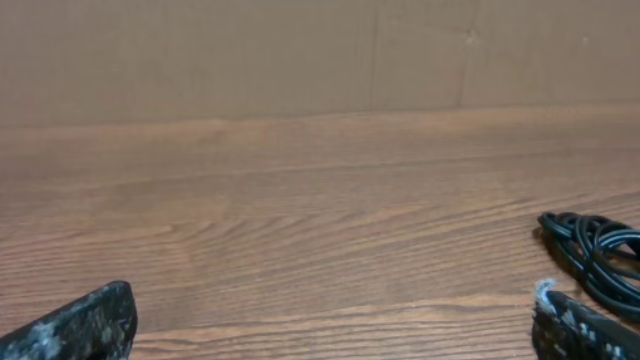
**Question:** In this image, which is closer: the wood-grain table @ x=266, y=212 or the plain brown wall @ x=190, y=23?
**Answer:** wood-grain table

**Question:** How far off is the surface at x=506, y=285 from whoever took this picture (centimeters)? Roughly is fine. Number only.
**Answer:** 32

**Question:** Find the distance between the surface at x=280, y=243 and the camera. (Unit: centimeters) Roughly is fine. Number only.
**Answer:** 37

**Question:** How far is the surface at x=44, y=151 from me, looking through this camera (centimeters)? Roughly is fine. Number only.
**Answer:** 52

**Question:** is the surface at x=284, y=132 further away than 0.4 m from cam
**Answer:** Yes.

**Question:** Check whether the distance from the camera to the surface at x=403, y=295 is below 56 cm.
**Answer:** Yes.

